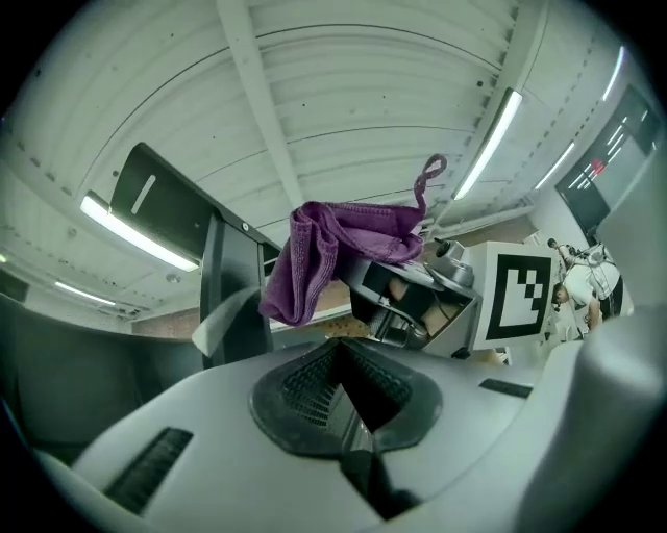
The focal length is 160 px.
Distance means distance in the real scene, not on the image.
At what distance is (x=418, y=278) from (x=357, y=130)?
1.374 metres

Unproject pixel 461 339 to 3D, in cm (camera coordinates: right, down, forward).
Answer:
(7.4, 4.6, 7.4)

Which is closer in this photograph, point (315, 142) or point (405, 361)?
point (405, 361)

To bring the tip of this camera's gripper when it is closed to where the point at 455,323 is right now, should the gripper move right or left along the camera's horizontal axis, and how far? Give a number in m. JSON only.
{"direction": "right", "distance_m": 0.060}

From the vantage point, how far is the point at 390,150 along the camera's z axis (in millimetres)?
1206

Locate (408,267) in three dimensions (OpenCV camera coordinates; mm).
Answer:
(47, 3, 98)

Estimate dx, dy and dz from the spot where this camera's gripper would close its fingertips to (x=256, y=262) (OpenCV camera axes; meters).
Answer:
(-0.093, -0.053, 0.047)

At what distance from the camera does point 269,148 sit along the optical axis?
80.3cm

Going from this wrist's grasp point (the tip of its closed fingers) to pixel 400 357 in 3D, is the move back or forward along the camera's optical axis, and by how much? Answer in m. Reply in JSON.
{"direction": "back", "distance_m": 0.036}

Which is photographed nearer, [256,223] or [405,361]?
[405,361]

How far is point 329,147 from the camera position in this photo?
3.557ft

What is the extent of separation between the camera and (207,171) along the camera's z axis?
0.907 metres

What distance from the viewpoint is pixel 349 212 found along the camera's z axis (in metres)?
0.110

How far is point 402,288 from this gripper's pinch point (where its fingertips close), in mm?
52

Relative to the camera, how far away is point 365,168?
1.343m

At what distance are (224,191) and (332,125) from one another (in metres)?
1.024

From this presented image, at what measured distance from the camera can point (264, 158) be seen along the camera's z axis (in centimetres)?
100.8

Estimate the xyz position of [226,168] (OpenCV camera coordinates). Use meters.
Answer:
(-0.840, -0.726, 0.953)

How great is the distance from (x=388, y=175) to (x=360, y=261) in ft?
5.654

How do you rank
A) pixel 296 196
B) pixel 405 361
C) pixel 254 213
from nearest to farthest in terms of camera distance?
pixel 405 361
pixel 296 196
pixel 254 213

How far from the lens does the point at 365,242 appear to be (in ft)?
0.339

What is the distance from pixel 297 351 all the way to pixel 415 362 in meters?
0.066

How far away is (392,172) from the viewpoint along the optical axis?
4.741 feet

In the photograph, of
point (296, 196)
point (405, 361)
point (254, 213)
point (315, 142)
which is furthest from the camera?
point (254, 213)

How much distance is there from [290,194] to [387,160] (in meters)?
0.958

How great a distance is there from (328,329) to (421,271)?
2.220 m

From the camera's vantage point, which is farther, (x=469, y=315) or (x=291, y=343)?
(x=291, y=343)
